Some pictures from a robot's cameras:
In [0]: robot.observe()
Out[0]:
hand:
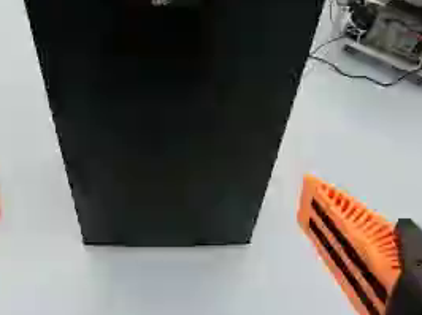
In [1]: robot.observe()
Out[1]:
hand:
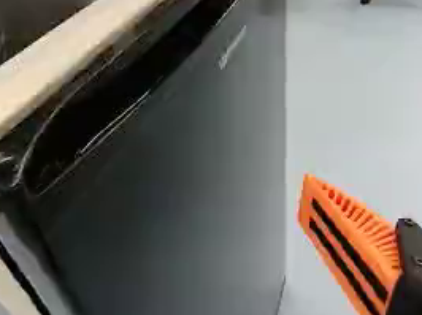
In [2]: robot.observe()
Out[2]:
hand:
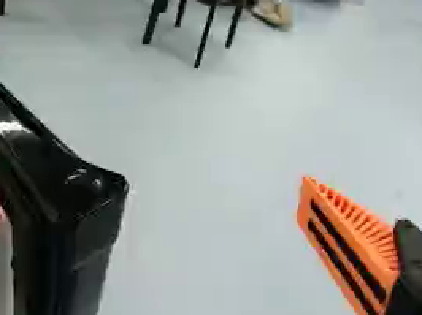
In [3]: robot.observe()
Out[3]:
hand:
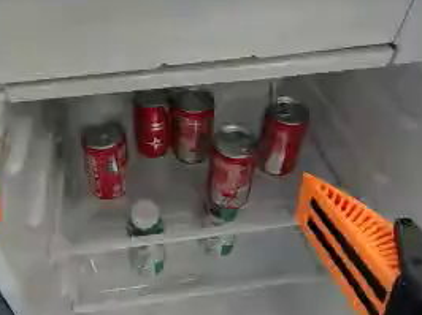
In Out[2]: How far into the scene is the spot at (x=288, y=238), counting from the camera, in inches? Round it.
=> Around 51 inches.
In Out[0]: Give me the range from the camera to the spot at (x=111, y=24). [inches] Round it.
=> It's about 22 inches away.
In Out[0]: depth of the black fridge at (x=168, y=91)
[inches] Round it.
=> 26 inches.
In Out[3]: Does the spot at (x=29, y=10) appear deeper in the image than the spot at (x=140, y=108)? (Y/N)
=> N
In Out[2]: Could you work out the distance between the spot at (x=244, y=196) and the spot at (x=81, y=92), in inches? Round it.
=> Around 32 inches.
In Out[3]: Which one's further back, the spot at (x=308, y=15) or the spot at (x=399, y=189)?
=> The spot at (x=399, y=189) is the more distant one.
